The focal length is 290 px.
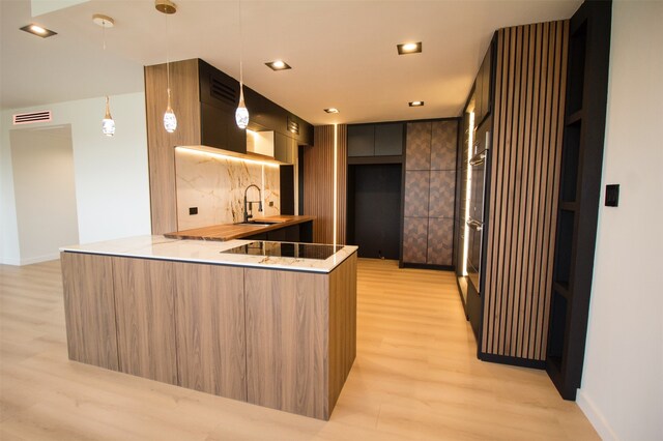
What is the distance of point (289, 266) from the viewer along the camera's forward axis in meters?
1.73

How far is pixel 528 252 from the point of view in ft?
7.48

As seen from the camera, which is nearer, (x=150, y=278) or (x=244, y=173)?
(x=150, y=278)

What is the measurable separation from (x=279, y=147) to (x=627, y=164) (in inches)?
143

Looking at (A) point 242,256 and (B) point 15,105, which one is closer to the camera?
(A) point 242,256

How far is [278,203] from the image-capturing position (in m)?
5.20

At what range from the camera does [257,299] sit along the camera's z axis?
5.98ft

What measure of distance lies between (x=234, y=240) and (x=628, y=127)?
9.48 feet

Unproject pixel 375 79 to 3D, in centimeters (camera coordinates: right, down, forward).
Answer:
(49, -156, 323)

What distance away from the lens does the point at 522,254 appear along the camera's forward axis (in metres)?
2.30

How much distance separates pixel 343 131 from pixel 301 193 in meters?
1.44

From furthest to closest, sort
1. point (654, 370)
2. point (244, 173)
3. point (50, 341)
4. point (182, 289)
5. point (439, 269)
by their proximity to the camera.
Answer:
point (439, 269) → point (244, 173) → point (50, 341) → point (182, 289) → point (654, 370)

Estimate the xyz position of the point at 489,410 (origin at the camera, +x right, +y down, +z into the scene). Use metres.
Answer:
(1.02, 1.22, 1.87)

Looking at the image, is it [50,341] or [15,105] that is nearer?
[50,341]

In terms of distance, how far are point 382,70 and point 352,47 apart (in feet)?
2.03

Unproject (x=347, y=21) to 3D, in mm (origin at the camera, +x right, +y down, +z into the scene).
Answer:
(116, -1447, 2115)

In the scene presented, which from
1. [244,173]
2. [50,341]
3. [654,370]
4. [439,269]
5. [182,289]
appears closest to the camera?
[654,370]

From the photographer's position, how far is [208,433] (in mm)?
1689

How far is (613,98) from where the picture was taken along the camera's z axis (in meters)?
1.73

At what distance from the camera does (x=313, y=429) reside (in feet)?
5.62

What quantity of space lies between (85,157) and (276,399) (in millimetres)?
4870

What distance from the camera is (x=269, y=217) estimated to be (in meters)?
4.73

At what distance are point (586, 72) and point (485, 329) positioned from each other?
196cm
